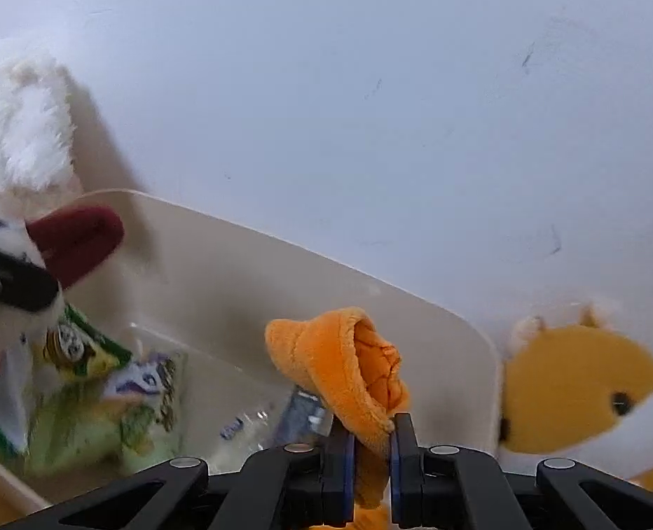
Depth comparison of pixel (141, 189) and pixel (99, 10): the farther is pixel (141, 189).
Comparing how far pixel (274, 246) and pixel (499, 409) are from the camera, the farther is pixel (274, 246).
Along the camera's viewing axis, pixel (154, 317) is 15.3 inches out.
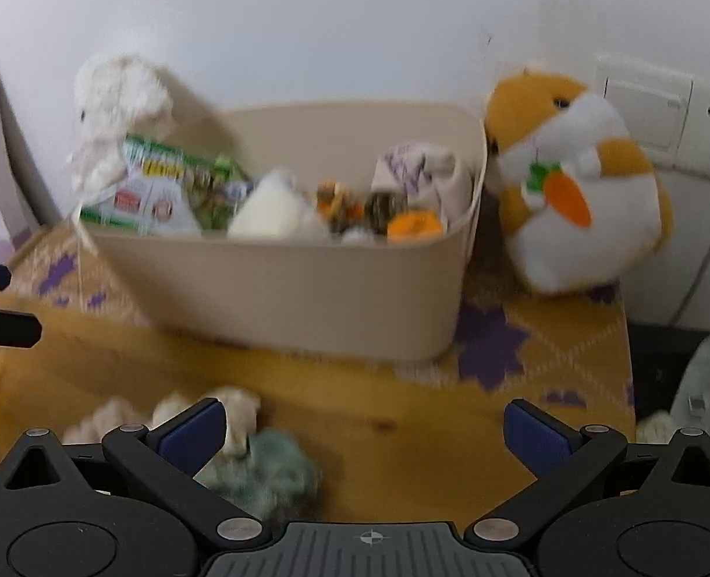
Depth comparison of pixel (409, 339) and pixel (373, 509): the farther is pixel (409, 339).
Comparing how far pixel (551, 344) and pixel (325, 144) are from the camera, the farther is pixel (325, 144).
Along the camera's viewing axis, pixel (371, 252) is 8.3 inches out.
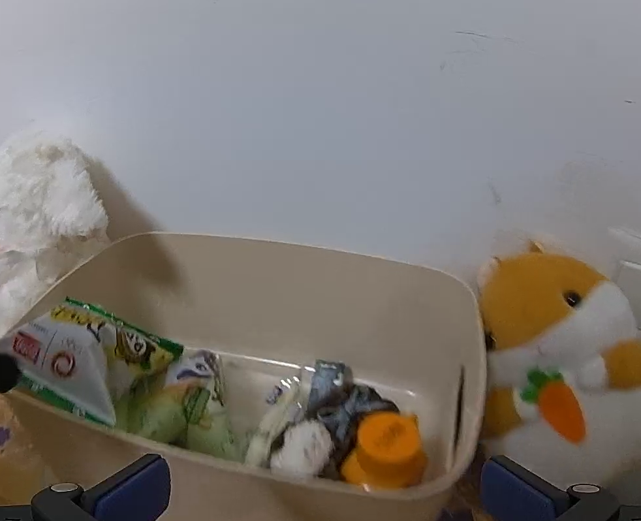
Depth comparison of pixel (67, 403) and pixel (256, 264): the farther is pixel (256, 264).
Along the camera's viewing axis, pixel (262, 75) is 12.8 inches out.
